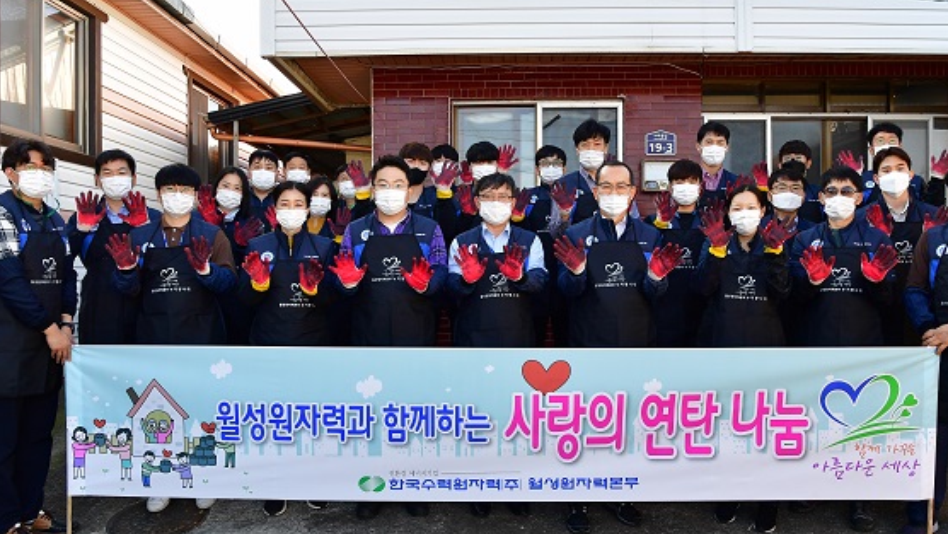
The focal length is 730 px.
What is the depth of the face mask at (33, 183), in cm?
322.0
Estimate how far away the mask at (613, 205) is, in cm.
338.0
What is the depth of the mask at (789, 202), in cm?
387.0
